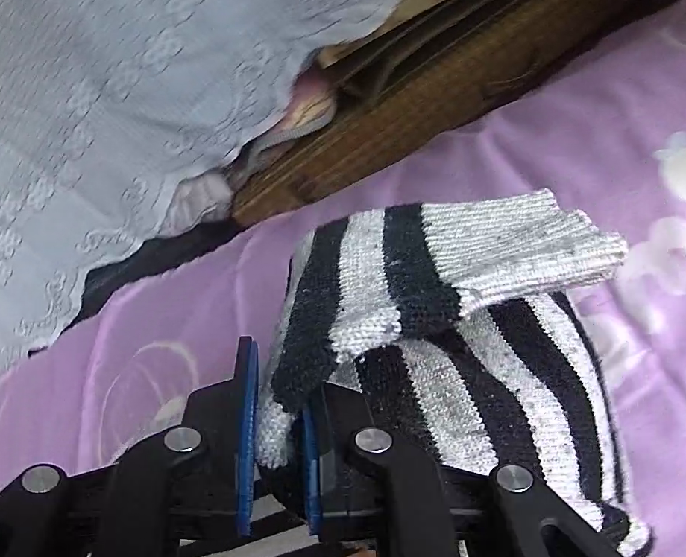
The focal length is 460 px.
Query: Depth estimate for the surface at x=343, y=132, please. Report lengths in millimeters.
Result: 486 mm
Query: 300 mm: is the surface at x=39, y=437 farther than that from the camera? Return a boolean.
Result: true
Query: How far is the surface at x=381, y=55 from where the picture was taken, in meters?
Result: 0.452 m
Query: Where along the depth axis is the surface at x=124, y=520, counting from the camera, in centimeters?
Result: 5.7 cm
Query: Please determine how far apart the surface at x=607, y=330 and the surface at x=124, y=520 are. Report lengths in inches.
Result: 8.7 in
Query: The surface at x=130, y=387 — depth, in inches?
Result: 15.9 in
